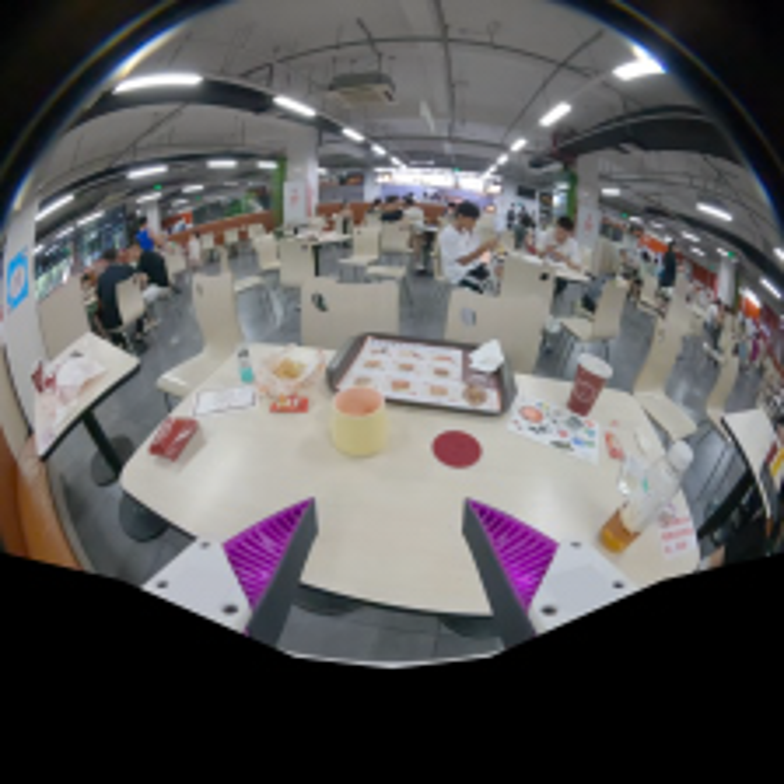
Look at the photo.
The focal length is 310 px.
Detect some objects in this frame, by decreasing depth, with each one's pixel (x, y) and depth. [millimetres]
- beige chair: [365, 239], 3528 mm
- beige chair: [603, 327], 1733 mm
- beige chair: [519, 278], 1720 mm
- beige chair: [215, 306], 1294 mm
- beige chair: [334, 313], 1026 mm
- beige chair: [474, 320], 964 mm
- crumpled white napkin: [488, 358], 755 mm
- sticker sheet: [411, 372], 732 mm
- plastic bottle: [246, 372], 669 mm
- red packet: [288, 404], 622 mm
- sticker sheet: [575, 435], 566 mm
- dark red paper cup: [593, 376], 555 mm
- dark red round coaster: [456, 449], 535 mm
- yellow cup: [358, 428], 480 mm
- red packet: [173, 435], 475 mm

